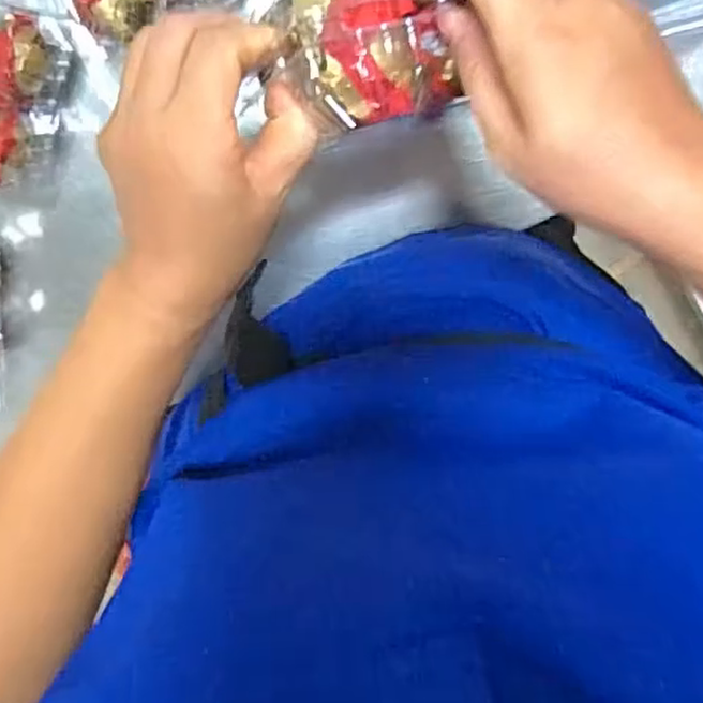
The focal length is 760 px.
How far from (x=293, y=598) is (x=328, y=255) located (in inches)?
12.19

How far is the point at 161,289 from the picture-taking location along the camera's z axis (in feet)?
0.967

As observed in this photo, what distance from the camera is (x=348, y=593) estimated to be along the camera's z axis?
0.241m

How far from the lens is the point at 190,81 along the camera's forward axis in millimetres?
258

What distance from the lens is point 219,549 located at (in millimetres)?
268

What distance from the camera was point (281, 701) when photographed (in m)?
0.221

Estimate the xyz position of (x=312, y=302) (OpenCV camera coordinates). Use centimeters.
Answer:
(-2.3, -3.2, 43.2)

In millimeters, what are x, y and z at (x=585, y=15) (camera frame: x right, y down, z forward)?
(75, -108, 229)

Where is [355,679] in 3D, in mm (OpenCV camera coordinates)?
(0, 79, 221)

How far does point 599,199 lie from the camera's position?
25.3cm

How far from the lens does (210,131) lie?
263mm

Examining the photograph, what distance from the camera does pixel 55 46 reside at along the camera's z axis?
1.407ft

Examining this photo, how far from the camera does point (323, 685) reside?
0.222 metres
